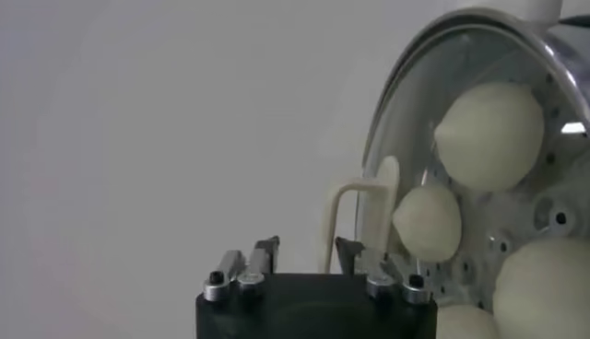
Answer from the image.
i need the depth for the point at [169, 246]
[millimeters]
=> 533 mm from the camera.
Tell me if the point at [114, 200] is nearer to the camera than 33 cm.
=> nope
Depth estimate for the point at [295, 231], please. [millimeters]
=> That's 550 mm.
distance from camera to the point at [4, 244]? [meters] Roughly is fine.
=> 0.51 m or so.
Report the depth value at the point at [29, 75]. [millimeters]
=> About 458 mm.
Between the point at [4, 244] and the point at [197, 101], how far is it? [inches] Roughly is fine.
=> That's roughly 16 in.
